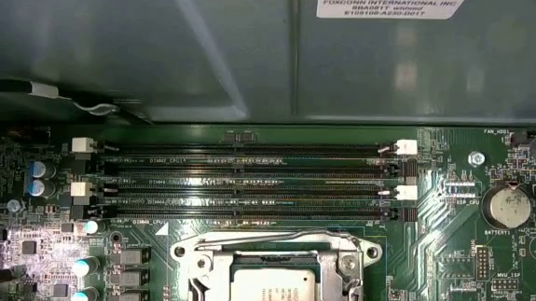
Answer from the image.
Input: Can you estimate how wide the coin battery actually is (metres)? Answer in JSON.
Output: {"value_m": 0.024}
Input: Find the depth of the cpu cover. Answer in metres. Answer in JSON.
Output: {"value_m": 0.176}
